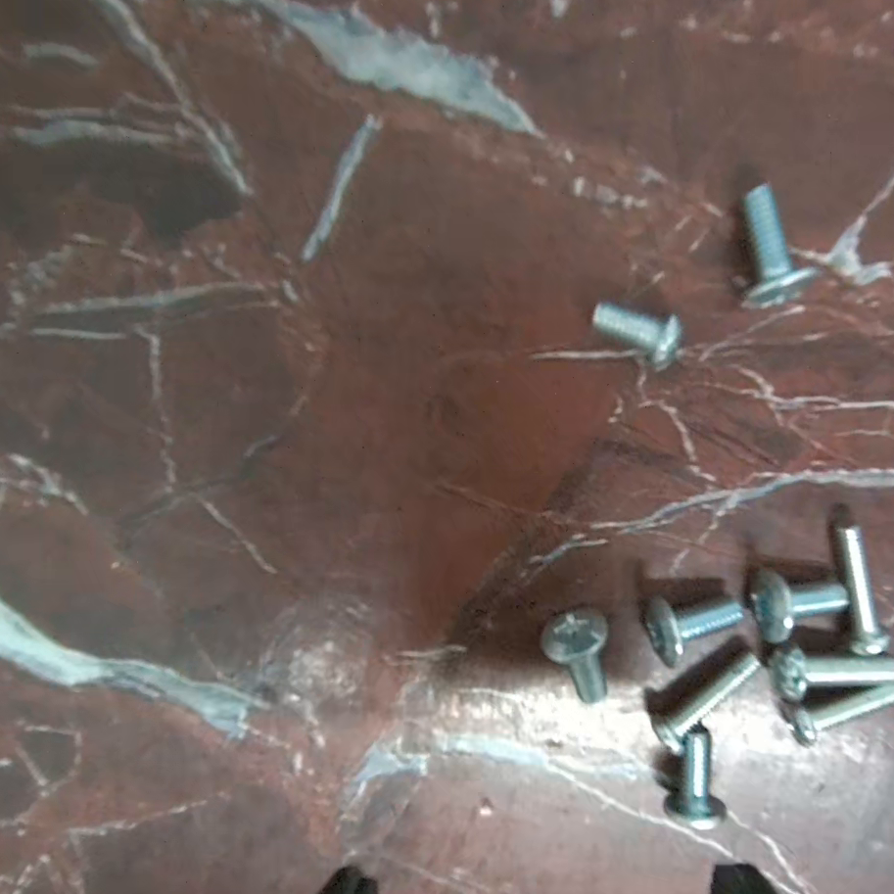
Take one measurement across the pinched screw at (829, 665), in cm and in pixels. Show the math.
True size ≈ 2.0 cm
Endpoints: (772, 677), (878, 656)
Size in the image = √((878 − 772)² + (677 − 656)²) = 108 px
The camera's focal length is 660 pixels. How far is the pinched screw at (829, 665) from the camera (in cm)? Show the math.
Depth = focal length × true size / size in the image = 660 × 2.0 / 108 = 12.2 cm
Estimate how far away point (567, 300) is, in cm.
10.5
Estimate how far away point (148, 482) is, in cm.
10.8
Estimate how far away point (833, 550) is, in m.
0.118
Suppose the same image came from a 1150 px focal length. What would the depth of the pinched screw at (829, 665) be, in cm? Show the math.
Depth = focal length × true size / size in the image = 1150 × 2.0 / 108 = 21.3 cm
